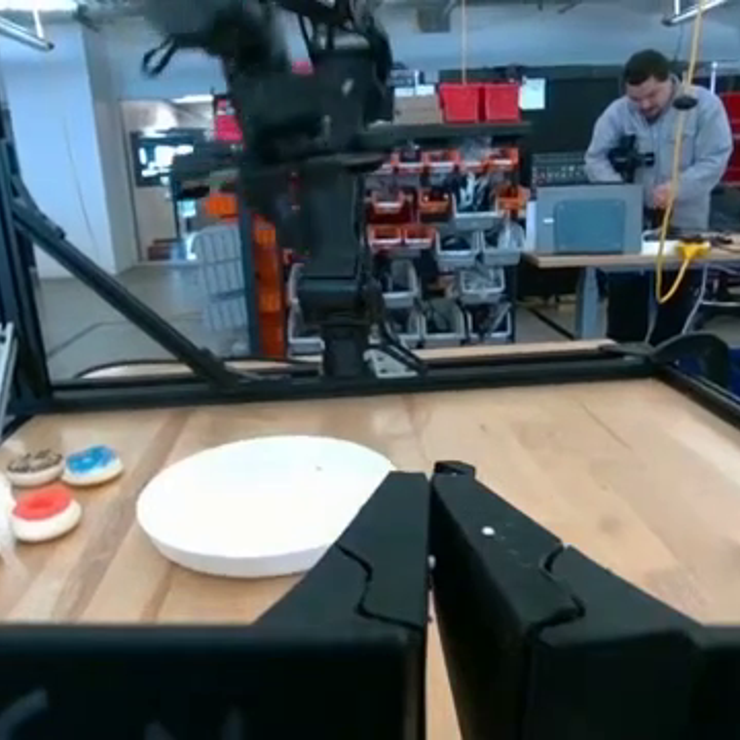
the white plate located at x=245, y=510 from fingertips, gripper axes (mm): 98 left, 221 down and 340 forward
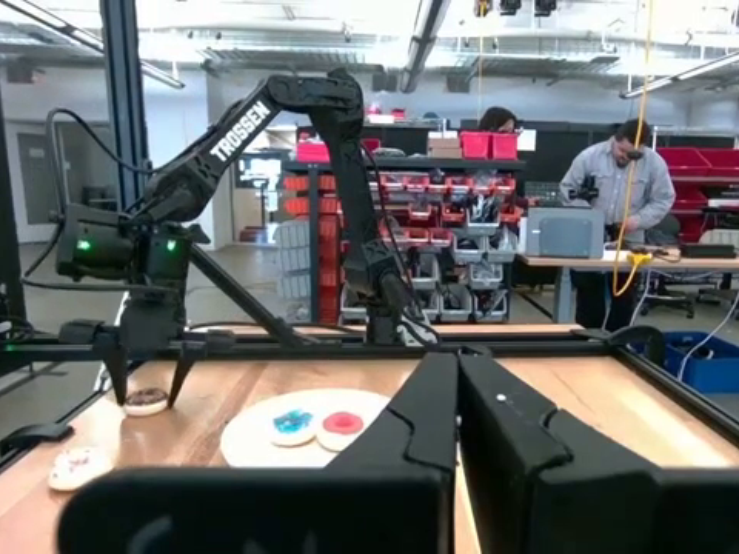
the white plate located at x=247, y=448 from fingertips, gripper axes (mm): 168 left, 275 down and 304 forward
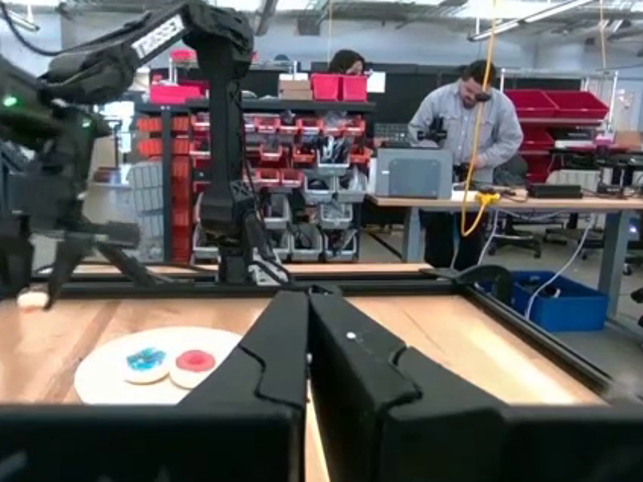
the white plate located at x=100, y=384 from fingertips, gripper axes (mm): 169 left, 276 down and 308 forward
